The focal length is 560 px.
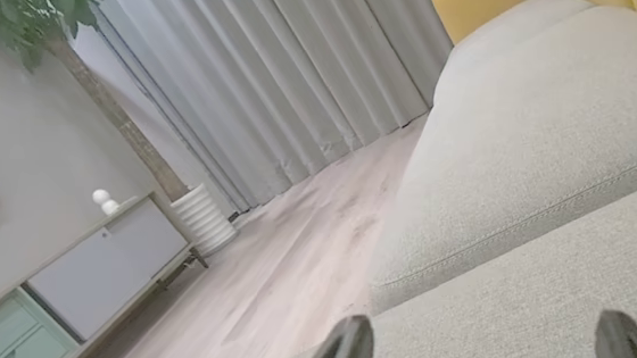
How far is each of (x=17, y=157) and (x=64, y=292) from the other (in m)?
0.96

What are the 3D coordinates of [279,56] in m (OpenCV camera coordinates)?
(-0.220, -0.773, 4.027)

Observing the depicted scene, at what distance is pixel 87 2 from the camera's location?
349.8 centimetres

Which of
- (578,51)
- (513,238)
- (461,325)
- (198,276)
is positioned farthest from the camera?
(198,276)

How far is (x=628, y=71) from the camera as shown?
716 millimetres

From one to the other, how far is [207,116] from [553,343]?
162.70 inches

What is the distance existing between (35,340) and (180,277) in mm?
1208

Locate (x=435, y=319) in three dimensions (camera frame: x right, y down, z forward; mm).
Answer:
(80, 99, 388)

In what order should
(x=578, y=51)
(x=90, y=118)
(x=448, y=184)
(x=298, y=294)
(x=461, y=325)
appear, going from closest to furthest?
(x=461, y=325) → (x=448, y=184) → (x=578, y=51) → (x=298, y=294) → (x=90, y=118)

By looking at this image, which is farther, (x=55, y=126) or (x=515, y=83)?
(x=55, y=126)

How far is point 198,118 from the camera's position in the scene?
4.31 metres

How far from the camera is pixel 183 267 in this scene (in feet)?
11.80

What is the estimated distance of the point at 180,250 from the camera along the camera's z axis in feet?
10.74

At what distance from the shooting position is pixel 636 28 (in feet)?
3.07

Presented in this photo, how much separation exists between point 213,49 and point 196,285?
1705mm

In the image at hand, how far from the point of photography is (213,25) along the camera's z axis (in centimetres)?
408.8

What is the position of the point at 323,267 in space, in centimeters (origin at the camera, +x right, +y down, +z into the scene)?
(1.4, 31.7, 207.2)

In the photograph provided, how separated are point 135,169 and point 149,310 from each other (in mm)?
968

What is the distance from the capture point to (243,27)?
403.4 centimetres

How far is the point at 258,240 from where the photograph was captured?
3235 mm

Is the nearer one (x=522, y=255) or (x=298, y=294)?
(x=522, y=255)

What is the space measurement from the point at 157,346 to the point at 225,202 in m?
2.03
